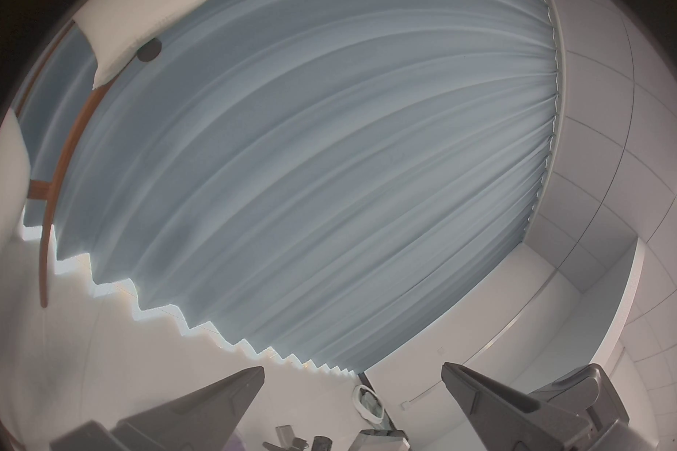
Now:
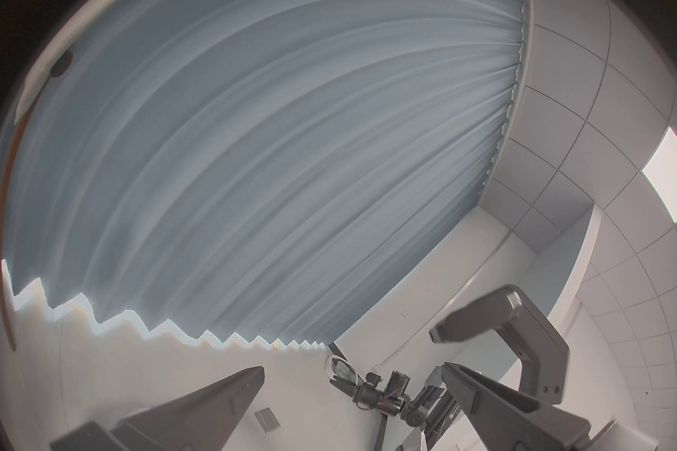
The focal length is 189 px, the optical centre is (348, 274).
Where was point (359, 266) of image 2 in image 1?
[400, 297]
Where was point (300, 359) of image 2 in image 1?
[329, 383]
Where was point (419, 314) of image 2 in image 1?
[456, 354]
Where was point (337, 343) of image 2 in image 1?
[367, 374]
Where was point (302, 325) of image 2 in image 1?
[336, 350]
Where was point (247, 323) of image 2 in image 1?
[284, 338]
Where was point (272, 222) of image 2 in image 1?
[324, 245]
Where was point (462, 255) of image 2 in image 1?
[505, 293]
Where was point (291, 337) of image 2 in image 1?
[323, 361]
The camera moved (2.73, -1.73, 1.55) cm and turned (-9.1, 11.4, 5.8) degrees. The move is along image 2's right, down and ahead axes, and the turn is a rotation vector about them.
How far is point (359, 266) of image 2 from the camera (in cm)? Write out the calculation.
Match in image 1: (400, 297)
Lens distortion: small
Corrected for the turn = (400, 297) rotated by (9.1, -11.4, -5.8) degrees = (361, 263)
Disparity in y = 263 - 266 = -3 px, too small to triangulate
Depth by eye ≈ 125.3 cm
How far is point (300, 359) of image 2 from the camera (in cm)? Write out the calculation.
Match in image 1: (329, 383)
Lens distortion: too large to triangulate
Depth by eye ≈ 152.1 cm
